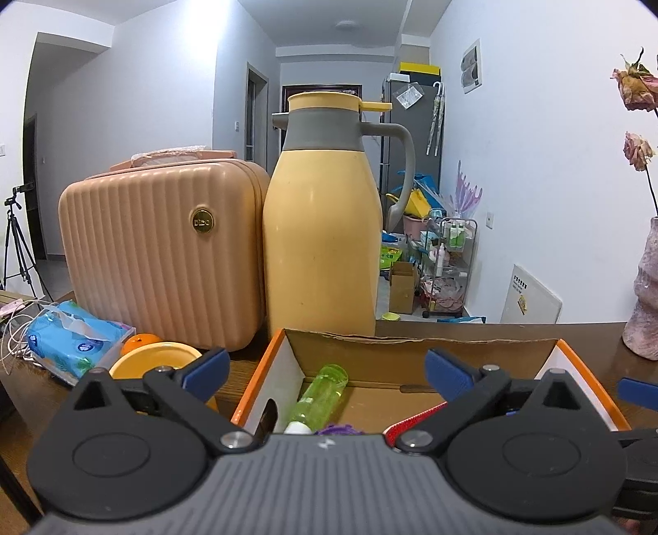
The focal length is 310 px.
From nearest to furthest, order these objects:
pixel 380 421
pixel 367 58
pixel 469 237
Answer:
pixel 380 421, pixel 469 237, pixel 367 58

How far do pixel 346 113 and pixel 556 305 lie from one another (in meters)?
1.070

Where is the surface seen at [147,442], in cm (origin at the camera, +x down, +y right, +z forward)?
(3.6, -3.9, 5.1)

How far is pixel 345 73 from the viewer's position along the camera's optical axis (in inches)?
147.03

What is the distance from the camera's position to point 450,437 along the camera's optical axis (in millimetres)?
61

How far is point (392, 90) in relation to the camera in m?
2.415

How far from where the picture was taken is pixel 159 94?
83.28 inches

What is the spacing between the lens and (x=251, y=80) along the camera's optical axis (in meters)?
3.078

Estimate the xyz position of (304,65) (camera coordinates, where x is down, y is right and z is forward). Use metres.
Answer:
(-3.060, -0.342, 3.739)

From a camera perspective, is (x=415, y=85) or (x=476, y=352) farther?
(x=415, y=85)

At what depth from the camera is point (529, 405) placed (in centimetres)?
6.6

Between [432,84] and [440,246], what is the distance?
5.641 ft

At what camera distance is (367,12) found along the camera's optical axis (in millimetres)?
2397

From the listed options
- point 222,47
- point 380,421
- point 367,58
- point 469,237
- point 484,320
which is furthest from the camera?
point 367,58

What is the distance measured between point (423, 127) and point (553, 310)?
2180mm

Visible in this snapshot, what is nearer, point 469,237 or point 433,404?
point 433,404

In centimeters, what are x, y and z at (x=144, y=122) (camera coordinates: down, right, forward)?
(-140.3, -169.0, 221.2)

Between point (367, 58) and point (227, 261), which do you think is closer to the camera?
point (227, 261)

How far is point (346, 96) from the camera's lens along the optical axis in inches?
10.98

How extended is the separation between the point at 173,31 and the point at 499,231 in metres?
3.097

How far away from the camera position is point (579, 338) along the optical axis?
1.304 ft

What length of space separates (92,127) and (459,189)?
11.741 feet

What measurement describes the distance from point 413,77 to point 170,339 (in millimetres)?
3030
